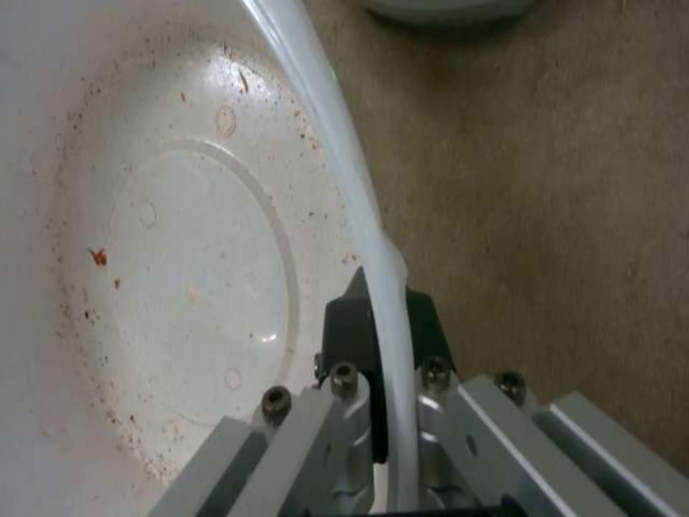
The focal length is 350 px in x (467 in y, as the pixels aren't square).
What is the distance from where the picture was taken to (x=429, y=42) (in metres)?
0.70

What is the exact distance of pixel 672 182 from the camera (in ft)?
1.92

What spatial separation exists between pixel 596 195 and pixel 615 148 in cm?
6.5

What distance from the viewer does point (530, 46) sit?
0.64m

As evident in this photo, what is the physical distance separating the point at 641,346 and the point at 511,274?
0.24 meters

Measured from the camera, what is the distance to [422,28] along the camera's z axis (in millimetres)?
699

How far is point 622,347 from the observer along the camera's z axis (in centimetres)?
64.5

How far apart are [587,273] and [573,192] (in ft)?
0.39

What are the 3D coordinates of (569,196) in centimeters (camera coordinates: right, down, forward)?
(41.8, -8.8, 64.7)

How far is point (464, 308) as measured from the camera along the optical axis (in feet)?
2.46

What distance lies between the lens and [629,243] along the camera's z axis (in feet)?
2.04

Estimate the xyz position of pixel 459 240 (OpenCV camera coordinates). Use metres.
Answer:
(0.242, -0.029, 0.736)

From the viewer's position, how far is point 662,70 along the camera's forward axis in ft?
1.88

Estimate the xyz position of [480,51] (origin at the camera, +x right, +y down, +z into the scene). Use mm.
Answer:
(262, -300, 671)

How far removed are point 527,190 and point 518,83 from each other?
0.497 feet

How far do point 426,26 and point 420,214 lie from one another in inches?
11.12

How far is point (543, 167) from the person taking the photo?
2.157 feet

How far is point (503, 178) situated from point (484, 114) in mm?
101
